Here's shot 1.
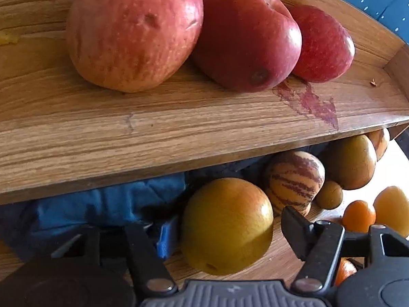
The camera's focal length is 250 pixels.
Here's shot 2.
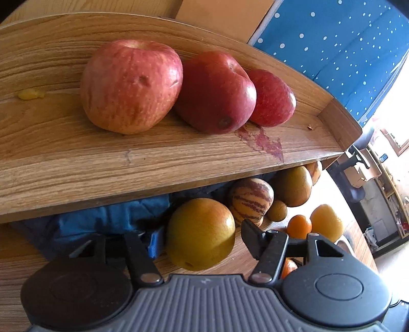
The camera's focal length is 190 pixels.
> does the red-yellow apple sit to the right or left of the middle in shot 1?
Left
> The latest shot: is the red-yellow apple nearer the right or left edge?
Left
